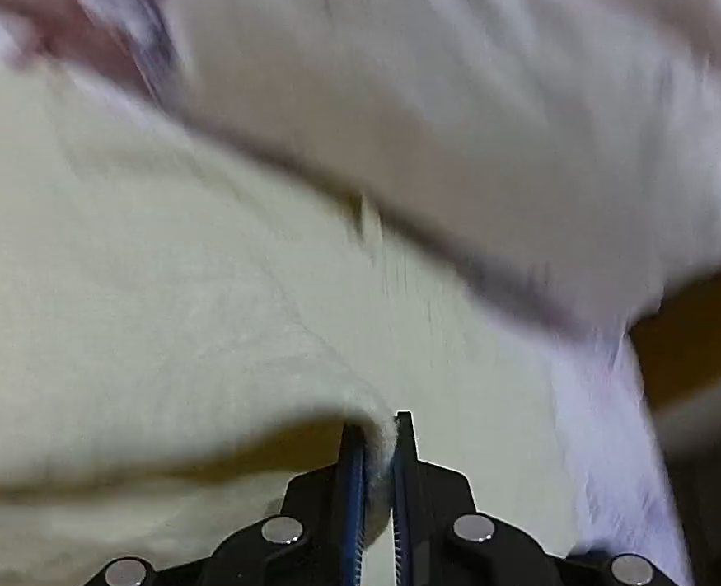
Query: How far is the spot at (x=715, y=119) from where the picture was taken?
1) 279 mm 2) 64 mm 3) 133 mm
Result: 1
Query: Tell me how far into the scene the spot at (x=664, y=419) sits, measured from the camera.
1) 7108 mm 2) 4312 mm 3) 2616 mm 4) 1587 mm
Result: 4
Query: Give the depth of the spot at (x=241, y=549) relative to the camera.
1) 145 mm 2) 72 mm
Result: 2
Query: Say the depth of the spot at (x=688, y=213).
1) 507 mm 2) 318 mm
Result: 2
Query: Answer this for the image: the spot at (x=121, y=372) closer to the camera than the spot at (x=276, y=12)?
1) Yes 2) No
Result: 1
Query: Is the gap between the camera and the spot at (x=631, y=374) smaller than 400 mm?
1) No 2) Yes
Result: 1
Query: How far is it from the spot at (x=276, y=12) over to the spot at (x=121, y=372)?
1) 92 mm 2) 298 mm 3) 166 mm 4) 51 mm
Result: 3
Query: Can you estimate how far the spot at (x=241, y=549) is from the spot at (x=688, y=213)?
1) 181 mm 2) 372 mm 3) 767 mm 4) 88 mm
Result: 2
